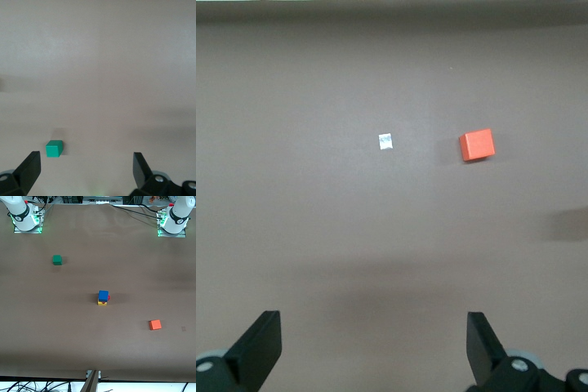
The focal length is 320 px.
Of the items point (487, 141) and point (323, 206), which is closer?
point (487, 141)

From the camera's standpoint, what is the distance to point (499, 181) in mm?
635

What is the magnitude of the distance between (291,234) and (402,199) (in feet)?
0.77

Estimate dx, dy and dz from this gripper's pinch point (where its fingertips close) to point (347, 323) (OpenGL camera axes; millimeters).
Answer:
(-82, -196, -477)

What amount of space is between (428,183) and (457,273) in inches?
7.56

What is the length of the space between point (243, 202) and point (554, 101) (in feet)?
2.15

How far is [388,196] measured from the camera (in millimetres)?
634

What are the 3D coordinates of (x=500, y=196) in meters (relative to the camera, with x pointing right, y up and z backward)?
(0.220, -0.001, -0.636)

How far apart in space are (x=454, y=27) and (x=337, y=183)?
1.269 ft

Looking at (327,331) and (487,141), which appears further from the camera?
(327,331)

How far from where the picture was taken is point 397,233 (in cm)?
63.6

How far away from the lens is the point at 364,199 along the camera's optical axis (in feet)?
2.08

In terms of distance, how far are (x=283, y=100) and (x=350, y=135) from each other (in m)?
0.15

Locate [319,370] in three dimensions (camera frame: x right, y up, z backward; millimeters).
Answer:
(-148, -358, -642)

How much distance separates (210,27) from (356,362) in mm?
727

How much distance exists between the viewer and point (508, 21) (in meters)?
0.62

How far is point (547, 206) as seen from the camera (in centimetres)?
63.8

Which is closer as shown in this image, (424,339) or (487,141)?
(487,141)

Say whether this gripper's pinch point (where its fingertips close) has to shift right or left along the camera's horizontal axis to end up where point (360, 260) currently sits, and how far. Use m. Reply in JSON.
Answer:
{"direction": "left", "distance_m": 0.054}

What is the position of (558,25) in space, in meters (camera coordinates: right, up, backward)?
(0.333, 0.339, -0.626)

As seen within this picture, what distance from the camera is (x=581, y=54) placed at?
62.9 centimetres

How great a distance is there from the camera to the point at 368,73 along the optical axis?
0.62 meters

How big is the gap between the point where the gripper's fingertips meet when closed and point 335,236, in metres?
0.48

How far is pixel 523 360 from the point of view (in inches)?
4.13

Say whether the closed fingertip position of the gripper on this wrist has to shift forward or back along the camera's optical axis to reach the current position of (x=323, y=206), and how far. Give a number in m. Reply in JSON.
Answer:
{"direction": "forward", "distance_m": 0.469}
